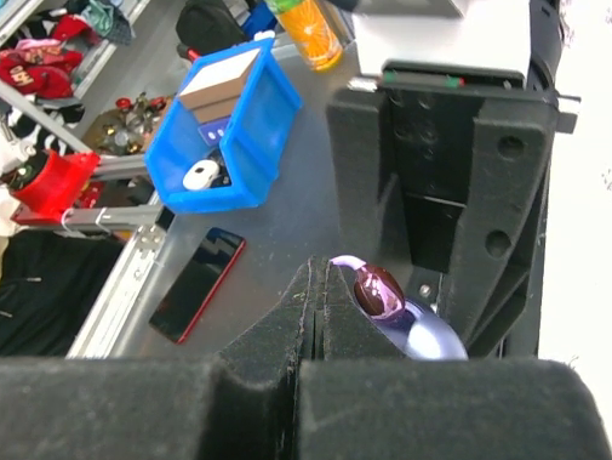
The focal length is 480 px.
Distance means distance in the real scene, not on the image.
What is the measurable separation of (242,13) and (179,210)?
185.3 centimetres

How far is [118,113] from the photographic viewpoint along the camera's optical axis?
2.159 metres

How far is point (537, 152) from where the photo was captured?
0.134 metres

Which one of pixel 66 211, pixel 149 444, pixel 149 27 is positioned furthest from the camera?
pixel 149 27

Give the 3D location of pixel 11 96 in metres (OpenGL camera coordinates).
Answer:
(-1.002, 0.456, -1.668)

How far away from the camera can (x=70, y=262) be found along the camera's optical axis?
3.133 feet

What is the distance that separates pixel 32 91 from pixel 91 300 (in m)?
1.138

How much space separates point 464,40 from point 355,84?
0.040 m

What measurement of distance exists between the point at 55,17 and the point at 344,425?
2276mm

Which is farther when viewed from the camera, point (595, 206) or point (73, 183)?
point (73, 183)

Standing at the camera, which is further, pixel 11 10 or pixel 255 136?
pixel 11 10

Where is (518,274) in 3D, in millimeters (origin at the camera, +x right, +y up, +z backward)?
(83, -17, -180)

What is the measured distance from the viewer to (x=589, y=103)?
487 millimetres

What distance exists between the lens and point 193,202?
0.665m

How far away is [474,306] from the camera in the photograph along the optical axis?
15.9 centimetres

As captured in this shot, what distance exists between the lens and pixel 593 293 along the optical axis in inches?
15.41

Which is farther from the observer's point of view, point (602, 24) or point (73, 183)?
point (73, 183)

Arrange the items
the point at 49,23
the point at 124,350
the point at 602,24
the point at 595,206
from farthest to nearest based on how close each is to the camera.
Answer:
1. the point at 49,23
2. the point at 124,350
3. the point at 602,24
4. the point at 595,206

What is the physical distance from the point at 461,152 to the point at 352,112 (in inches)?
1.52

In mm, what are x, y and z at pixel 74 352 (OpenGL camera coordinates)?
(-326, -172, -701)

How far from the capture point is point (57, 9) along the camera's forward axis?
196.0cm

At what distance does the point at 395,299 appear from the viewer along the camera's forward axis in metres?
0.140

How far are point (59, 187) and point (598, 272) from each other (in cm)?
86.9
